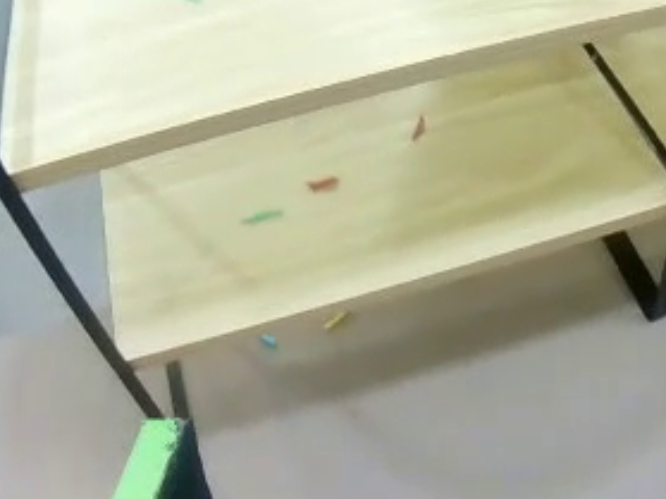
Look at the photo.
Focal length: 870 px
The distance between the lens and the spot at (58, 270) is 48.0 centimetres.
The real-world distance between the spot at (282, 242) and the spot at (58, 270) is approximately 17.2 centimetres.
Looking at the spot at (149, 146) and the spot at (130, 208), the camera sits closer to the spot at (149, 146).
